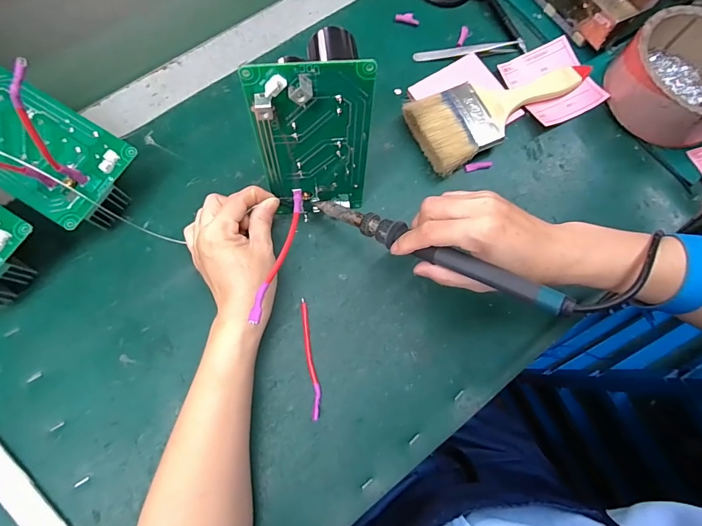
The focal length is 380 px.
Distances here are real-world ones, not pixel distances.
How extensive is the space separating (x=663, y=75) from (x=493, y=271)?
34.5cm

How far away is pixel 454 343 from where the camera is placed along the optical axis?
332 mm

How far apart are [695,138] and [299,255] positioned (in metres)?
0.411

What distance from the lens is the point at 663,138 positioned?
377 mm

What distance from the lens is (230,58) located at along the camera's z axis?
1.279ft

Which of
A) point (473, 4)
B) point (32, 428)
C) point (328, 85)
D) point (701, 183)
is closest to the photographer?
point (328, 85)

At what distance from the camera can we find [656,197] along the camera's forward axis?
36.9cm

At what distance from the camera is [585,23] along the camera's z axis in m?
0.394

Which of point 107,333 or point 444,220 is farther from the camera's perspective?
point 107,333

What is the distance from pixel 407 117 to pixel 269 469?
33.2 cm

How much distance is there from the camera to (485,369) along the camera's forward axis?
32.9cm

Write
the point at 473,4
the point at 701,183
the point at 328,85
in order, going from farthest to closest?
1. the point at 473,4
2. the point at 701,183
3. the point at 328,85

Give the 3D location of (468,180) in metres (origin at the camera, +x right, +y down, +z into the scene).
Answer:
(0.115, -0.080, 0.373)

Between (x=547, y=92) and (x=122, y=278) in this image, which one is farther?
(x=547, y=92)

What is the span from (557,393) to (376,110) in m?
0.506

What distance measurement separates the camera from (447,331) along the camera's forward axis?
0.334 meters

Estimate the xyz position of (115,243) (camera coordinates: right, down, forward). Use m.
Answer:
(-0.209, -0.017, 0.340)

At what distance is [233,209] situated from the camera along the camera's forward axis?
0.937 ft

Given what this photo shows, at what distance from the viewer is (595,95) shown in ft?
1.289

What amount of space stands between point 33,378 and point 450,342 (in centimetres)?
34.3

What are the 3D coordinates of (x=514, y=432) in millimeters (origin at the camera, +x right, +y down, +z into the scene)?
(202, 210, 476)

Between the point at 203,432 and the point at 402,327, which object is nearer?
the point at 203,432

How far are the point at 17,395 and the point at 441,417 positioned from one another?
1.108 ft
